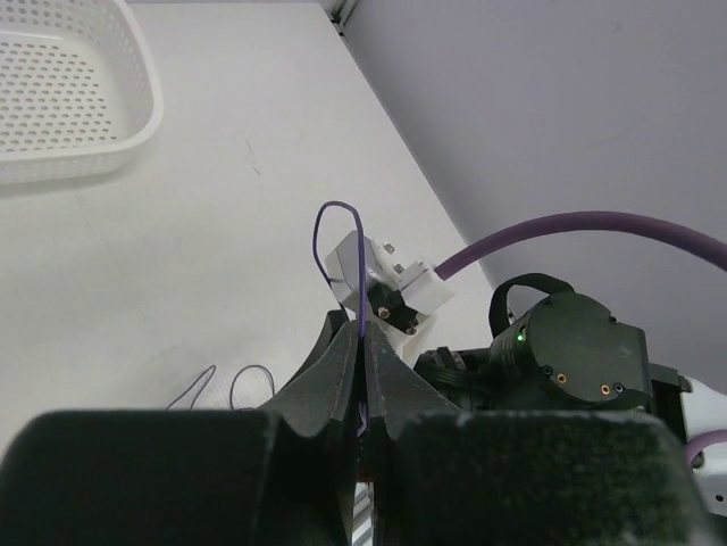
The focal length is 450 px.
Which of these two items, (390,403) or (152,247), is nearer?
(390,403)

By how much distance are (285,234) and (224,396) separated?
225 mm

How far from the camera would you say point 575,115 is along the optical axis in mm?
633

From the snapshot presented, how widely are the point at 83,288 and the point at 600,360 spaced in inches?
18.79

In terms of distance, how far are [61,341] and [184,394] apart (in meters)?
0.128

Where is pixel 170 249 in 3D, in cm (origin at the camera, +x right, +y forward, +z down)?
(-22.9, 52.0, -3.5)

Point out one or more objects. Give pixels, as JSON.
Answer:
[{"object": "thin purple wire", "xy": [359, 245]}]

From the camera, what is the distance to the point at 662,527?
1.14 inches

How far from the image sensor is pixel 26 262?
44.4 centimetres

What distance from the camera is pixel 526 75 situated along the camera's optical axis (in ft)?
2.169

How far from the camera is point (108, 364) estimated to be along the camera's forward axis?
0.448m

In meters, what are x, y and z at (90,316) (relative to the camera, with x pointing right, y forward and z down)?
(-0.284, 0.455, 0.038)

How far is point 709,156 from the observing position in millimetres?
539

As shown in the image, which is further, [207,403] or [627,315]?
[627,315]

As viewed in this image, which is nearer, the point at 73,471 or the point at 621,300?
the point at 73,471

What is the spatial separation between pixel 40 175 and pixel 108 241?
0.292 ft

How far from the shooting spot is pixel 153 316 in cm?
48.5

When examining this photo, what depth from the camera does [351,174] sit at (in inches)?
27.54
